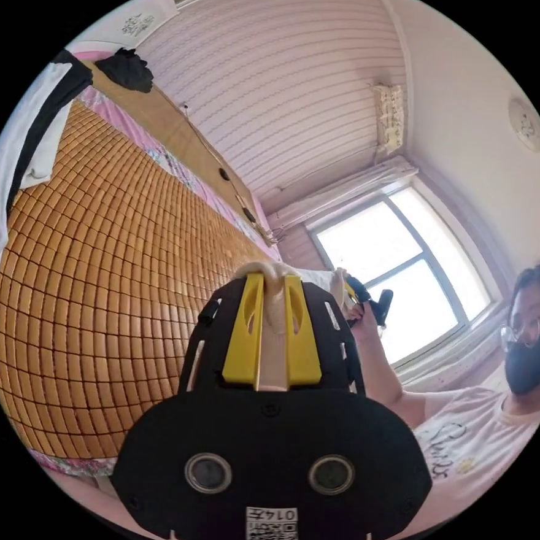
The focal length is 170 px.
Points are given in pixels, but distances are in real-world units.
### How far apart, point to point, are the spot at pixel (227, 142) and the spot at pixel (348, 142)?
1.46 metres

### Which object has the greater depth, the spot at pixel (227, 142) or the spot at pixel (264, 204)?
the spot at pixel (264, 204)

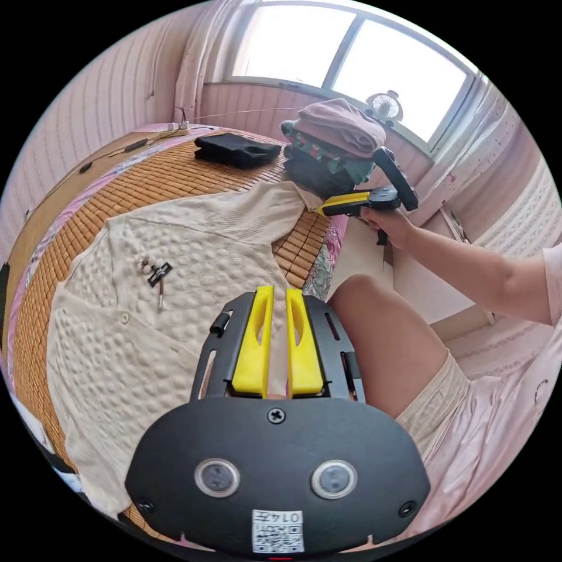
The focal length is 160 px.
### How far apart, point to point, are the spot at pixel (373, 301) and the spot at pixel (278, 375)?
0.23 metres

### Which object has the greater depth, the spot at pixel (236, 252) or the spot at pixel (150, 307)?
the spot at pixel (236, 252)

